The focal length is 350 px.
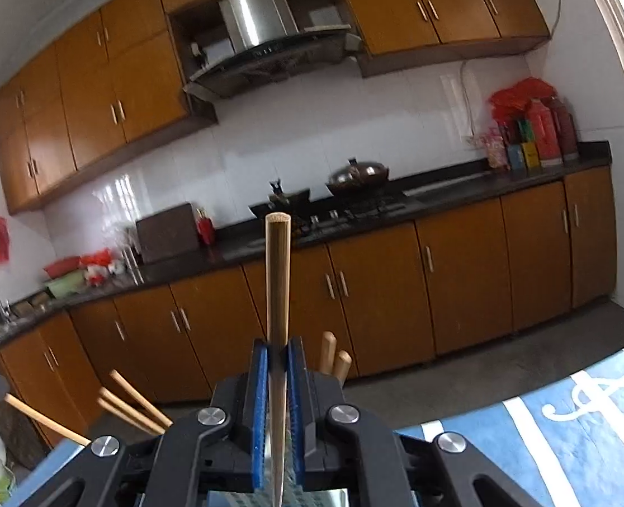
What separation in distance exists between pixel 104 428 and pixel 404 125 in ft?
8.027

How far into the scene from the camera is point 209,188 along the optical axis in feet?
6.545

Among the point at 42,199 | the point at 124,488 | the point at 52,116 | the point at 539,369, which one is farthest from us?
the point at 42,199

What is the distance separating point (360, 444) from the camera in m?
0.067

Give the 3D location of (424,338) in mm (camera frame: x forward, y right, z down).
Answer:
(1502, 522, 387)

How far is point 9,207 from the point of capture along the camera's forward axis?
1.740 m

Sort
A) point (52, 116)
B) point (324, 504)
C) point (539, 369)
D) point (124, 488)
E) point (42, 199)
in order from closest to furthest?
1. point (124, 488)
2. point (324, 504)
3. point (539, 369)
4. point (52, 116)
5. point (42, 199)

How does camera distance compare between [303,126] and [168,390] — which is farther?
[303,126]

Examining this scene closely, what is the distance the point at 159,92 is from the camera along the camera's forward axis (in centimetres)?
151.5

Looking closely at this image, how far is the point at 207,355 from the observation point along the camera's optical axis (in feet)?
5.230

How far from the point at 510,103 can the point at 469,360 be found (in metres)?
1.388

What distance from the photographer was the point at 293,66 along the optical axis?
1.636 meters

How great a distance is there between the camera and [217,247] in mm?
1833

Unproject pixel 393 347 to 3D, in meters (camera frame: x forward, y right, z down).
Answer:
(1.522, 0.383, 0.426)

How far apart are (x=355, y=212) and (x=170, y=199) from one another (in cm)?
119.0

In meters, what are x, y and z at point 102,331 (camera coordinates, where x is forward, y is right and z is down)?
(1.629, -1.158, 0.431)

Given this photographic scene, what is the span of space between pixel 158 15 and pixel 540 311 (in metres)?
2.495

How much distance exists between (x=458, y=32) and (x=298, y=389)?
6.076 feet

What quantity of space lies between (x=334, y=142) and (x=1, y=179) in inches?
92.88

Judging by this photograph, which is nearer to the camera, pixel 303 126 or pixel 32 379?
pixel 32 379

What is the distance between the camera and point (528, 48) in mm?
1516

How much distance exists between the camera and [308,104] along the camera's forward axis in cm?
184.8

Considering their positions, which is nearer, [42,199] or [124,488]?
[124,488]
